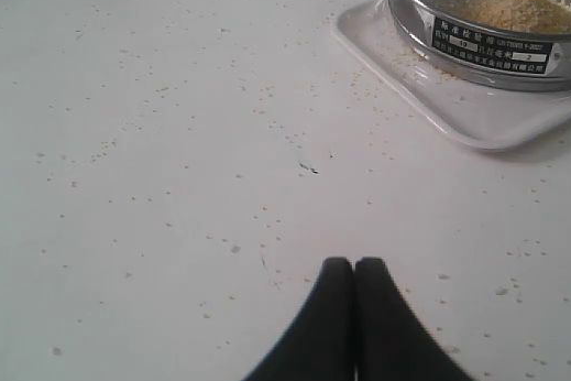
What's the left-right and up-down distance between where the gripper is pointing and the small dark label (centimetres)? Roughly is fine.
=> 8 centimetres right and 1 centimetre up, roughly.
Check whether the white tray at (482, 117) lies right of the TCP. Write 1 for yes and 0 for no.
=> 1
How far to go forward till I'm level with the white tray (centimetres)? Roughly is fine.
=> 23 centimetres or so.
How far ahead along the tool axis is the small dark label from the TCP (centimetres)? Roughly is fine.
=> Approx. 24 centimetres.
